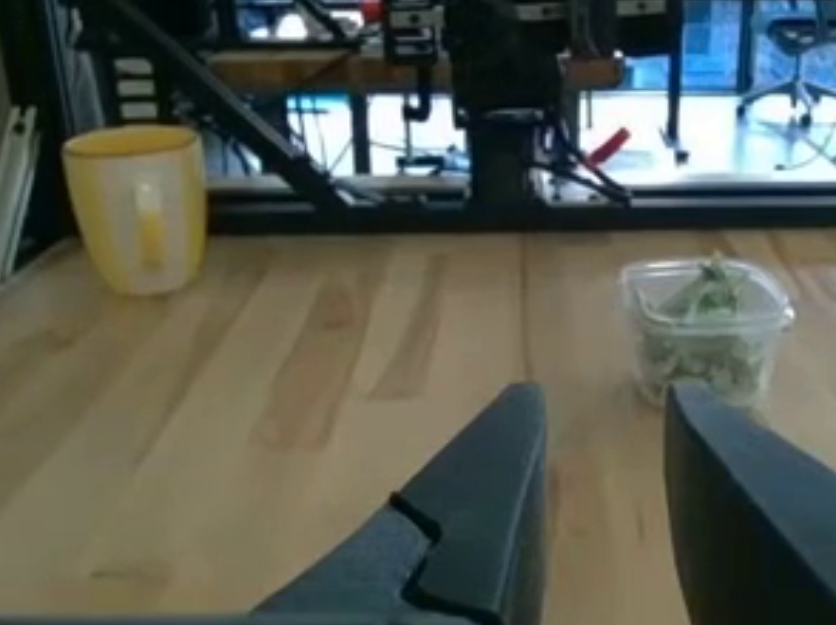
Length of the cup located at (135, 163) (longest side) in cm?
12.1
I'm about to grab the cup located at (135, 163). How wide is it in cm?
7.9
